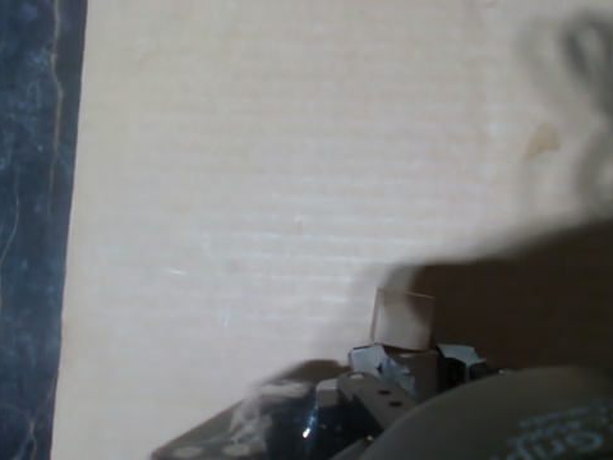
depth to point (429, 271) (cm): 22.4
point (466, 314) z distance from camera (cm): 22.3
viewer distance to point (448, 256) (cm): 22.4
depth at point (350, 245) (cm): 22.7
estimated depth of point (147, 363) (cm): 22.5
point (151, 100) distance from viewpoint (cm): 23.8
